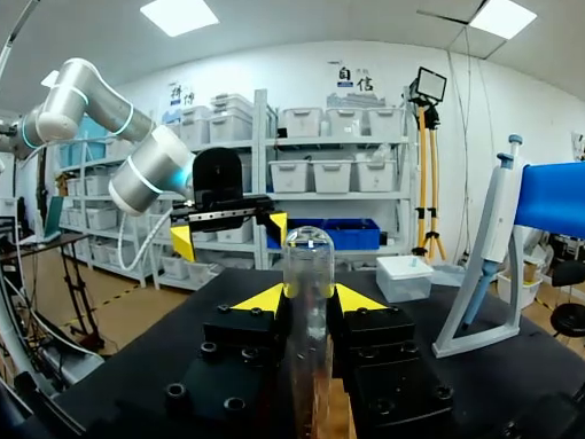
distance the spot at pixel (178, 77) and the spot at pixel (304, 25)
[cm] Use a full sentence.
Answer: From the spot at pixel (178, 77) to the spot at pixel (304, 25) it is 167 cm.
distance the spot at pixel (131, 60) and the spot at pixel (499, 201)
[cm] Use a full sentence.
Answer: From the spot at pixel (131, 60) to the spot at pixel (499, 201) it is 353 cm.
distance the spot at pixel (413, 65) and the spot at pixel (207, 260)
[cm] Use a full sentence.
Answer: From the spot at pixel (413, 65) to the spot at pixel (207, 260) it is 297 cm.
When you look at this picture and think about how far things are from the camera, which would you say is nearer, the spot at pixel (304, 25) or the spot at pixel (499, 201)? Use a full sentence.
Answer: Comparing the spot at pixel (304, 25) and the spot at pixel (499, 201), the smaller distance from the camera belongs to the spot at pixel (499, 201).
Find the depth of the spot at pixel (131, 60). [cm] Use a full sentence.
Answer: In this image, the depth of the spot at pixel (131, 60) is roughly 204 cm.
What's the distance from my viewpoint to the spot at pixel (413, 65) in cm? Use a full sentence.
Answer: Seen from the camera, the spot at pixel (413, 65) lies at a depth of 197 cm.
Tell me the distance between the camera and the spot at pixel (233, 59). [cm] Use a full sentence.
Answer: The photo places the spot at pixel (233, 59) at a depth of 228 cm.
